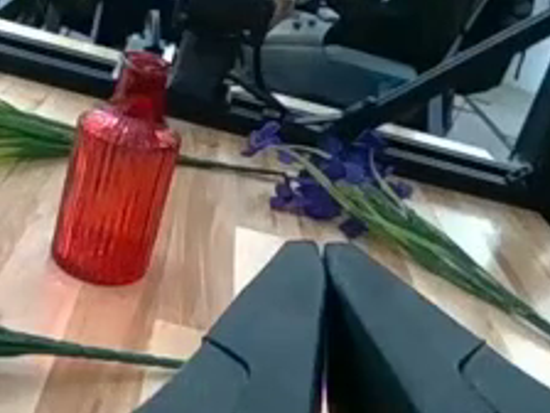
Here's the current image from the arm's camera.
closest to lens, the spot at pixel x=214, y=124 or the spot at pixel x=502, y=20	spot at pixel x=214, y=124
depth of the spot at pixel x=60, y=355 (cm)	37.9
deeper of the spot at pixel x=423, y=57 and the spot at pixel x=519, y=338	spot at pixel x=423, y=57
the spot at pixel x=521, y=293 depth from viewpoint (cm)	61.0
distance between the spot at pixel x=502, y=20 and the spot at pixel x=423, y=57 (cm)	26.9
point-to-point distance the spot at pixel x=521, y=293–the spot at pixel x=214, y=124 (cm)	31.6
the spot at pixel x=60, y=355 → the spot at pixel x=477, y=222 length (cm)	44.8
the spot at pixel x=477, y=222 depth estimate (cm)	72.2
